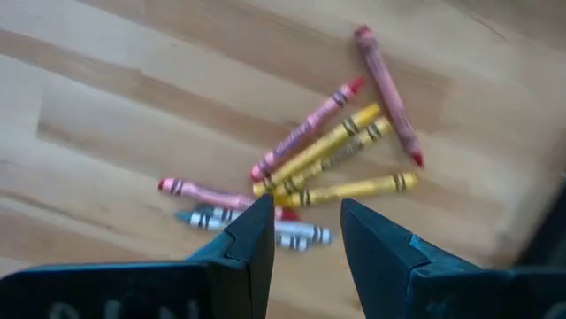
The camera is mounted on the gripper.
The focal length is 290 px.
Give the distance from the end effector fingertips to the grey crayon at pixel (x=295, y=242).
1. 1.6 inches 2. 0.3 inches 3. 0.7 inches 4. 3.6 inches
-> 4
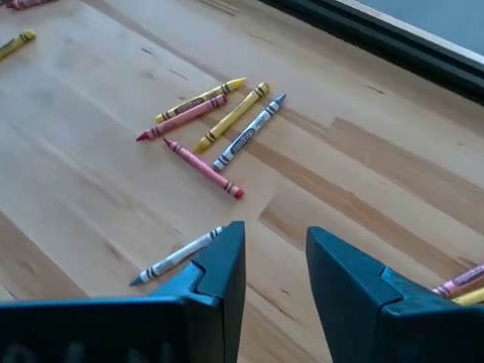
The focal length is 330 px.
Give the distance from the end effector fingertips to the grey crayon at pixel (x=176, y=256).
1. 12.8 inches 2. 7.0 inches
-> 2
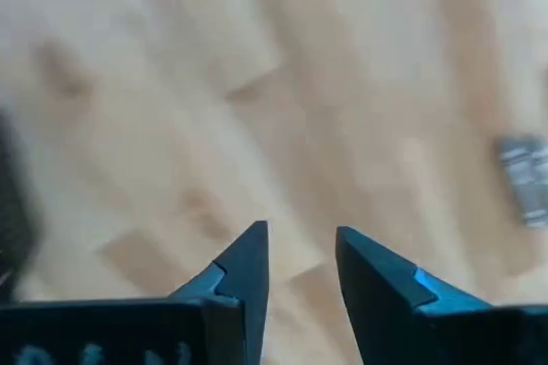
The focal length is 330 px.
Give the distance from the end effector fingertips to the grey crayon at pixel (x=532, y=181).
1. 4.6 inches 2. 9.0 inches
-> 2
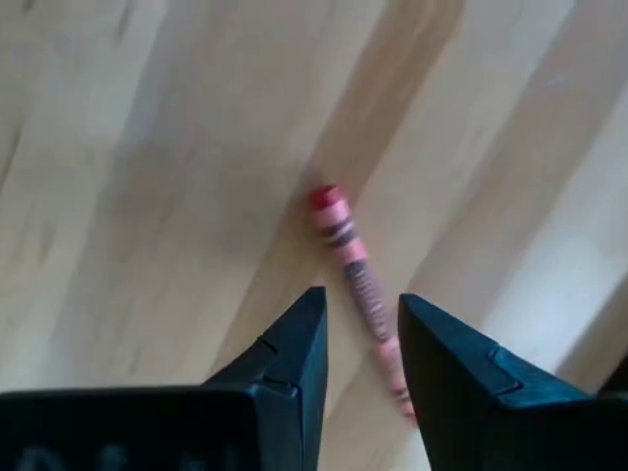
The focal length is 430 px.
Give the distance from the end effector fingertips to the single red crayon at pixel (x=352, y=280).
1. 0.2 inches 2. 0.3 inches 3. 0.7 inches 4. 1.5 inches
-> 3
